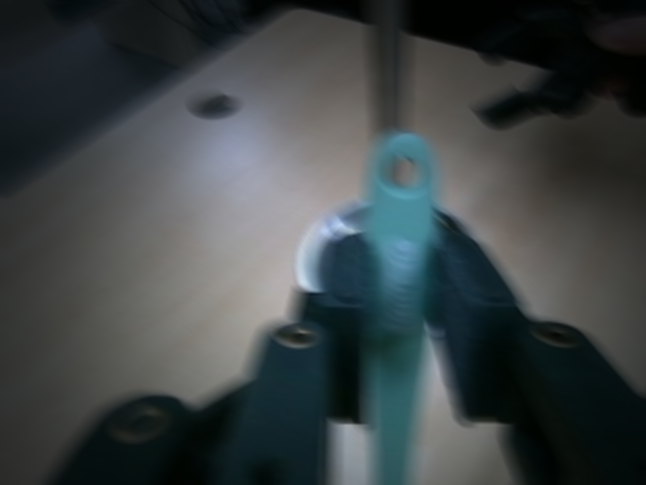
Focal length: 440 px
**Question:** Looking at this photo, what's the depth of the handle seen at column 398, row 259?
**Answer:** 10.4 centimetres

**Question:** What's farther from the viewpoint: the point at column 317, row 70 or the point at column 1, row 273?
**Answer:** the point at column 317, row 70

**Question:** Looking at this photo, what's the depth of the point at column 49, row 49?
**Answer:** 193.9 centimetres

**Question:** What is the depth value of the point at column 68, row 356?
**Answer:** 34.7 centimetres

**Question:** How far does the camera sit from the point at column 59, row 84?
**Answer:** 176.1 centimetres

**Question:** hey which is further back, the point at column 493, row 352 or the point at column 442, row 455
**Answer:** the point at column 442, row 455

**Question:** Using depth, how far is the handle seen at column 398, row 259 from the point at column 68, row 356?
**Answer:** 33.3 centimetres

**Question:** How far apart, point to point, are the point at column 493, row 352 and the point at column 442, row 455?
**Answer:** 22.6 centimetres

